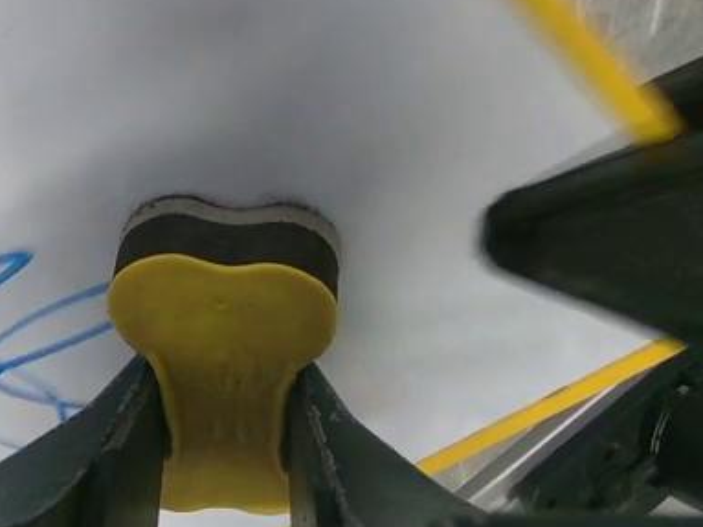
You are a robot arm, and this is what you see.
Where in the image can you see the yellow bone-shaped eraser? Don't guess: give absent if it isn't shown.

(223, 346)

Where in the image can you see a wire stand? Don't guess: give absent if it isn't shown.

absent

